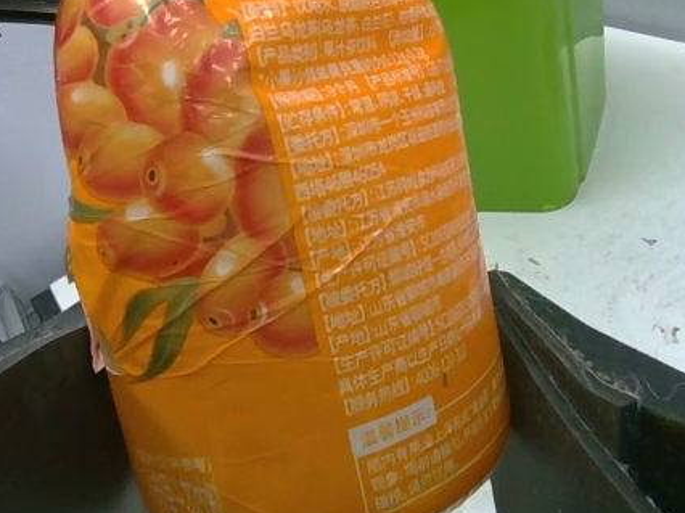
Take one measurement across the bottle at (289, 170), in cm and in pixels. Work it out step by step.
Real size ≈ 5.4 cm
Edge pixels: (72, 207), (462, 141)
Size in the image = √((462 − 72)² + (207 − 141)²) = 396 px
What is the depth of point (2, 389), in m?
0.081
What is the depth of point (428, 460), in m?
0.089
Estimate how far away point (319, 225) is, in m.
0.084
